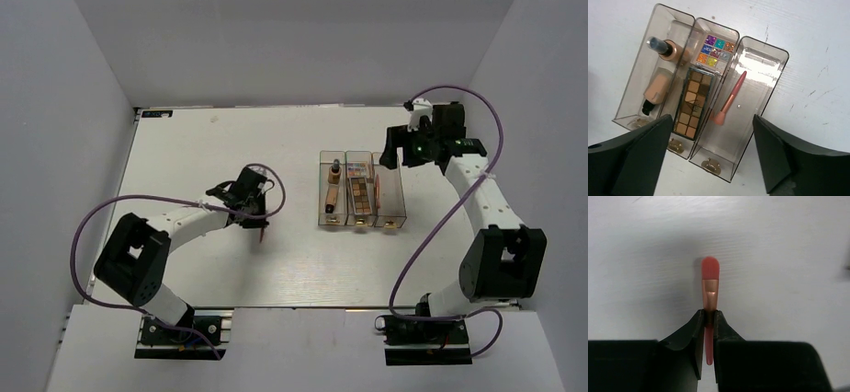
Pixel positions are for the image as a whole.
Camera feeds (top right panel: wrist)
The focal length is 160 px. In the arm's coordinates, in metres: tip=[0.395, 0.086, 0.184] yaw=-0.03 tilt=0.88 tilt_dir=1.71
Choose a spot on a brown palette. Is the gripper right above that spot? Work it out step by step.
Brown palette: pixel (692, 104)
Spot straight below the gripper: (732, 106)
Gap right in the picture ≈ -0.070 m
Gap up in the picture ≈ 0.005 m
Picture right, in the arm's axes = (cos(yaw), sin(yaw)) = (cos(-0.03), sin(-0.03)) = (1.000, -0.030)
Picture up, in the arm's axes = (-sin(yaw), cos(yaw)) = (0.030, 1.000)
Move = gap right * picture right + gap up * picture up = -0.070 * (1.000, -0.030) + 0.005 * (0.030, 1.000) = (-0.070, 0.007) m
Target = tip + move = (0.395, 0.086) + (-0.070, 0.007) = (0.325, 0.093) m
Length of the move = sqrt((-0.070)^2 + 0.007^2) = 0.070 m
Lined up (within 0.02 m)? 0.070 >= 0.02, so no
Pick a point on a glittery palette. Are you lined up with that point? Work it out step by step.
Glittery palette: pixel (715, 50)
Spot straight below the gripper: (732, 106)
Gap right in the picture ≈ -0.031 m
Gap up in the picture ≈ 0.105 m
Picture right, in the arm's axes = (cos(yaw), sin(yaw)) = (cos(-0.03), sin(-0.03)) = (1.000, -0.030)
Picture up, in the arm's axes = (-sin(yaw), cos(yaw)) = (0.030, 1.000)
Move = gap right * picture right + gap up * picture up = -0.031 * (1.000, -0.030) + 0.105 * (0.030, 1.000) = (-0.028, 0.106) m
Target = tip + move = (0.395, 0.086) + (-0.028, 0.106) = (0.367, 0.192) m
Length of the move = sqrt((-0.028)^2 + 0.106^2) = 0.110 m
Lined up (within 0.02 m)? 0.110 >= 0.02, so no
